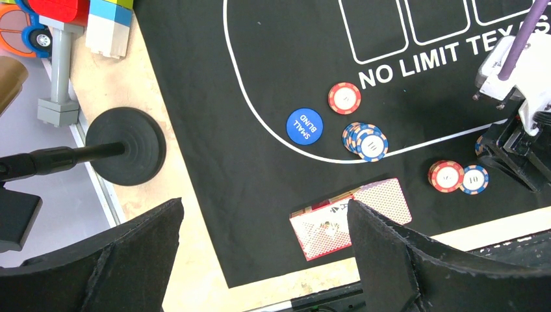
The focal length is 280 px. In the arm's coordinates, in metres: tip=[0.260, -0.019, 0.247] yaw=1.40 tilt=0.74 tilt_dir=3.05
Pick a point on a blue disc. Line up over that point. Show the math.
Blue disc: pixel (305, 123)
Going straight down, the gripper lands at: (285, 158)
Gap right in the picture ≈ 0.026 m
Gap up in the picture ≈ 0.048 m
Picture right, in the arm's axes = (cos(yaw), sin(yaw)) = (cos(1.40), sin(1.40)) = (0.170, 0.985)
Picture up, in the arm's axes = (-sin(yaw), cos(yaw)) = (-0.985, 0.170)
Move = gap right × picture right + gap up × picture up = 0.026 × (0.170, 0.985) + 0.048 × (-0.985, 0.170) = (-0.043, 0.034) m
Target = tip + move = (0.260, -0.019) + (-0.043, 0.034) = (0.217, 0.015) m
Length of the move = √((-0.043)² + 0.034²) = 0.055 m
Lined up already (within 0.02 m)? 0.055 ≥ 0.02, so no
